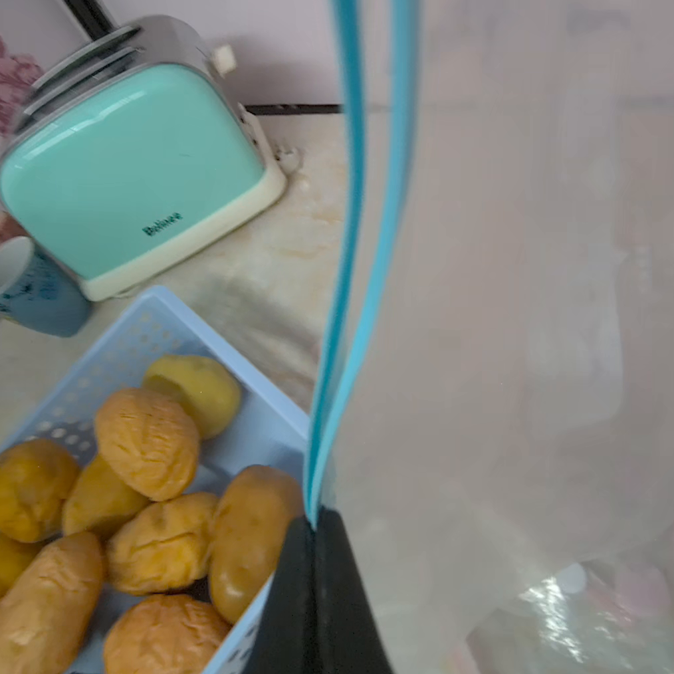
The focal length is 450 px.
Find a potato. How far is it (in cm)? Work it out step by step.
Position in the image: (7, 660)
Opposite edges: (0, 600), (69, 665)
Apparent span = sqrt((69 - 0)**2 + (665 - 600)**2) = 95 px
Actual span ~ 5.7 cm
Distance = focal length * actual span / apparent span = 450 * 5.7 / 95 = 27.0 cm
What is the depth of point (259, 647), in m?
0.064
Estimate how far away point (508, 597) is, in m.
0.264
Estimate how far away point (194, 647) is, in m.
0.264
